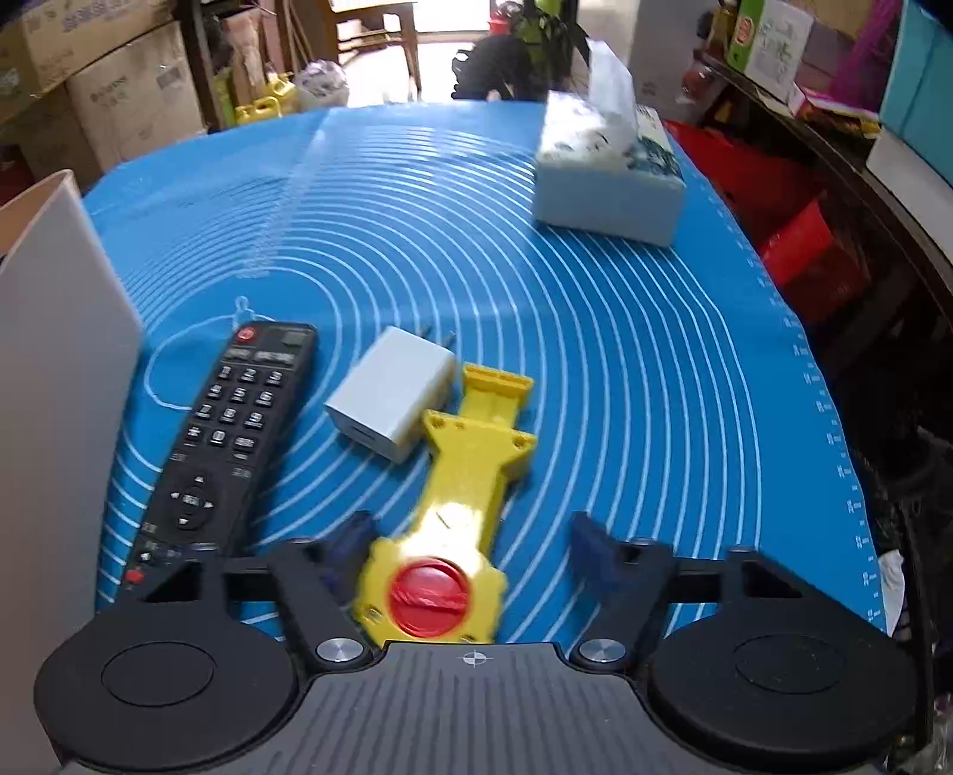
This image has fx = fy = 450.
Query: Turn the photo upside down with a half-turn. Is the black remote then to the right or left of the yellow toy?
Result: Right.
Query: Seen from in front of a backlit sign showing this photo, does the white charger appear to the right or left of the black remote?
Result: Right.
